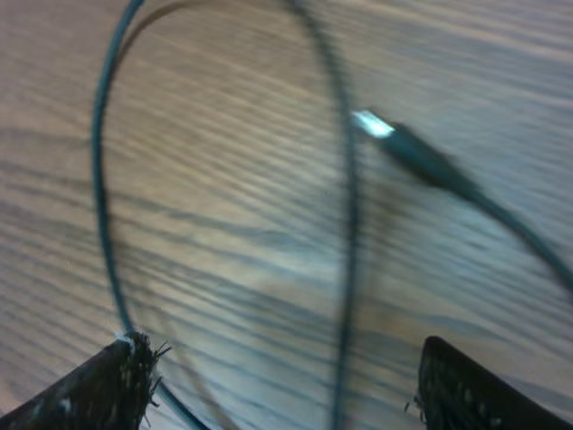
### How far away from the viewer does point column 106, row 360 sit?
7.7 cm.

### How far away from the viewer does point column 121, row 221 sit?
17.4 cm.

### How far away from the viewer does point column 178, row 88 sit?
17.2 cm.

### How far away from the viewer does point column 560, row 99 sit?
13.4 cm.

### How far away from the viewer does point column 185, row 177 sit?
16.8 cm.

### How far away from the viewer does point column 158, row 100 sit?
17.4 cm.

